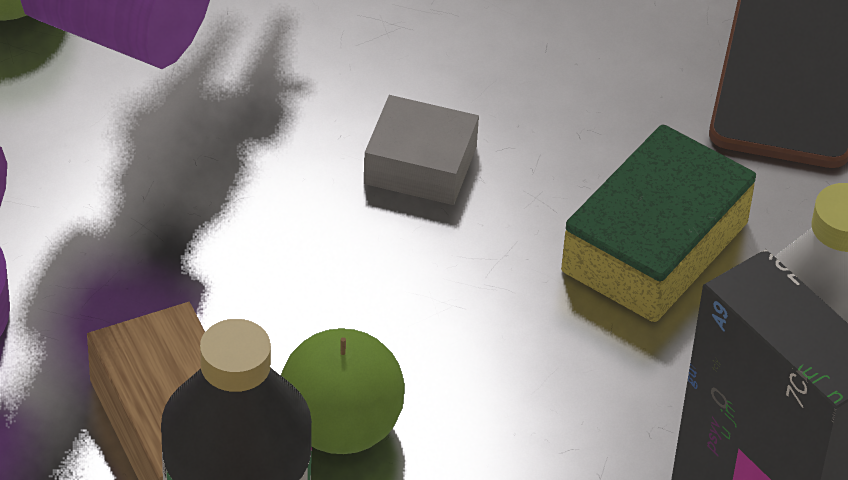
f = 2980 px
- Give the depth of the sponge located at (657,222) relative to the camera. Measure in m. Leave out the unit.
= 1.51
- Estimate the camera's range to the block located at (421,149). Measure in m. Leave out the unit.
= 1.56
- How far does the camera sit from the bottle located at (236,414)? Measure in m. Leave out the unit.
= 1.27
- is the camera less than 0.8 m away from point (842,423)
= Nope.
